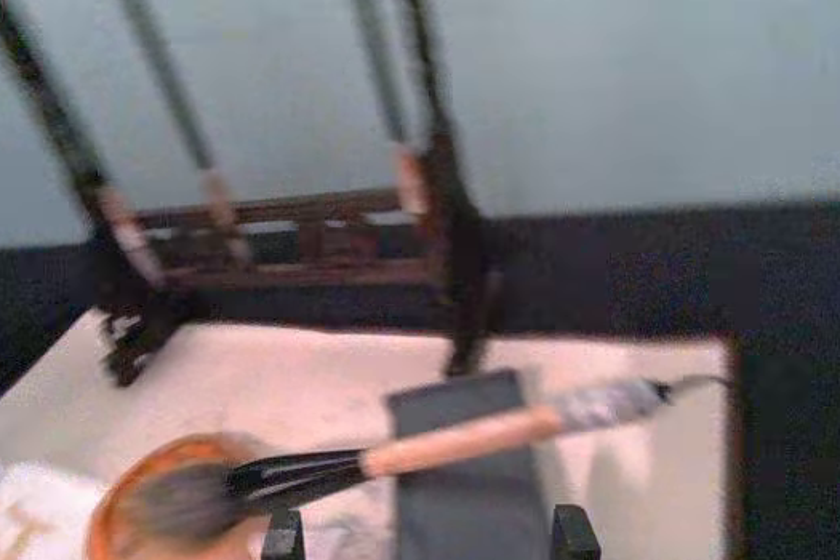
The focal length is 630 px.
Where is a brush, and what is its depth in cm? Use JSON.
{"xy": [197, 501], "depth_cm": 28.9}
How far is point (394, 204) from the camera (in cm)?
33.5
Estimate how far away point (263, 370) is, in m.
0.425
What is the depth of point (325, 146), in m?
0.531
